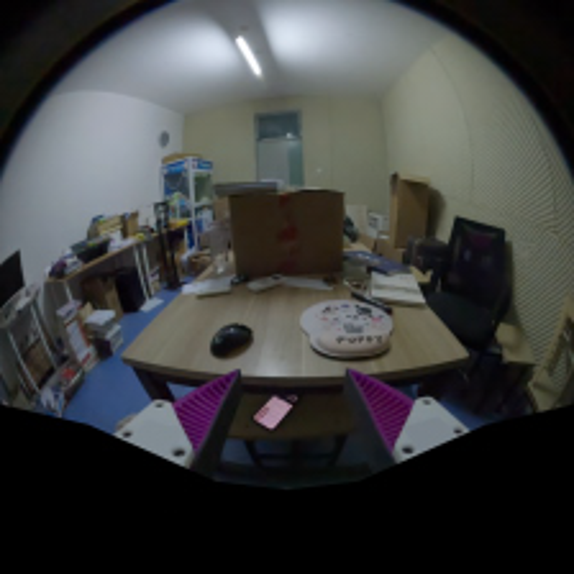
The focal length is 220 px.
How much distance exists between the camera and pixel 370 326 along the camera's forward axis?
0.501m

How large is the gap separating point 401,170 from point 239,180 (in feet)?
9.423

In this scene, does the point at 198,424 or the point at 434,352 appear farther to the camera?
the point at 434,352

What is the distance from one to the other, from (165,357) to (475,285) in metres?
1.577

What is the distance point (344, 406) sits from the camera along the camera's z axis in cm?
59.7

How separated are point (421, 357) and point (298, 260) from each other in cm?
57.1

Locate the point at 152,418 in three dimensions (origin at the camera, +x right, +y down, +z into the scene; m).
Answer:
(-0.063, 0.062, 0.076)

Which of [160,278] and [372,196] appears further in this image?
[372,196]

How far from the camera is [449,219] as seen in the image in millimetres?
1710

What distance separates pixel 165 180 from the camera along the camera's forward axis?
3.148 m

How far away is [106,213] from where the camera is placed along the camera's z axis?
6.512 feet

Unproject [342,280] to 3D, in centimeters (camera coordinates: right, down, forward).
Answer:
(19.6, -2.1, 79.1)

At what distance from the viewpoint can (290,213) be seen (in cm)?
77.3

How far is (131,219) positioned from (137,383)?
202.8 cm

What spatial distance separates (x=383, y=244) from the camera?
254.6 cm

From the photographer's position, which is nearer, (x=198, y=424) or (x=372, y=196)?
(x=198, y=424)

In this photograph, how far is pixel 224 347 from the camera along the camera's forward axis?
438 millimetres

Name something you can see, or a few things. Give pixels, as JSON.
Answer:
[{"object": "long ceiling light", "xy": [249, 55]}]
